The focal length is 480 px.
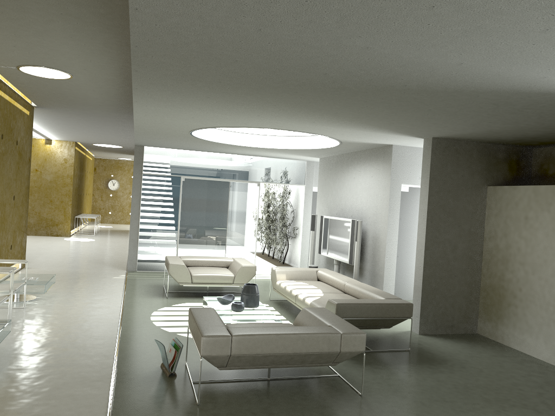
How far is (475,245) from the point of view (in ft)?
22.3

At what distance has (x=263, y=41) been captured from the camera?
303cm

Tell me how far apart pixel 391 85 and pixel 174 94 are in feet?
7.08

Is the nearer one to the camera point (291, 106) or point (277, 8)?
point (277, 8)

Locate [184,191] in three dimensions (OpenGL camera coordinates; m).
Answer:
(-2.04, 0.36, -10.53)

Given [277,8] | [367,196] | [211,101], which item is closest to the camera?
[277,8]

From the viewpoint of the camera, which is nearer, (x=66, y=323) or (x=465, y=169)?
(x=66, y=323)

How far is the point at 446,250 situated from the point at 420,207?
69cm

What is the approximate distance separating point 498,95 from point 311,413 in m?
3.05

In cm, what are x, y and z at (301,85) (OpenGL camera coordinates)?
(21, 105, -411)

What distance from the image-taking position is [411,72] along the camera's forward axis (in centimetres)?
352

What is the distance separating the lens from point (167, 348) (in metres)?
5.31

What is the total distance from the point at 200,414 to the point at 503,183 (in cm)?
534

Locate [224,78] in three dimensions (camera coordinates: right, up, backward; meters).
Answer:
(-0.45, 1.09, -4.05)

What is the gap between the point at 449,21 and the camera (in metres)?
2.53

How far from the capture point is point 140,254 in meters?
10.4

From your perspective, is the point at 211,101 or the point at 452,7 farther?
the point at 211,101

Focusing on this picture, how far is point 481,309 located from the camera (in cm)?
678

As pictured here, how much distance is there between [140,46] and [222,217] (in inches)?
299

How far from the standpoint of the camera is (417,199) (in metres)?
7.88

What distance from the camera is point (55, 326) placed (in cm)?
587

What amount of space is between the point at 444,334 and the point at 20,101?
26.9ft

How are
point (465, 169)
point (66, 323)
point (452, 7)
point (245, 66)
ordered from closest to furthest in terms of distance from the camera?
point (452, 7) < point (245, 66) < point (66, 323) < point (465, 169)
